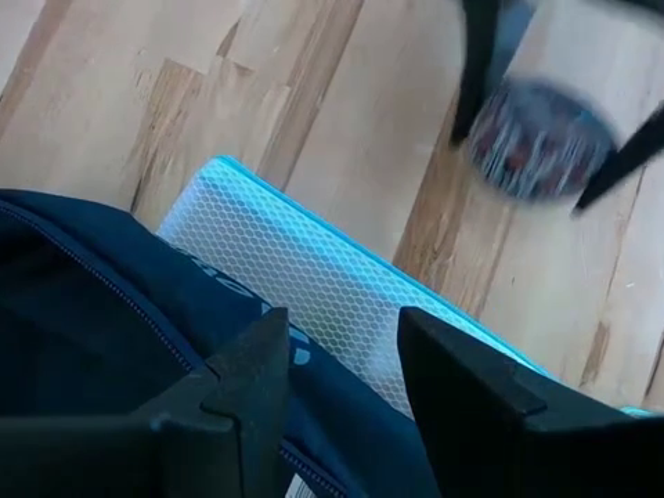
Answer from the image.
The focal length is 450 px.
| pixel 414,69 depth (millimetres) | 263 |
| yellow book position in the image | Not in the image |
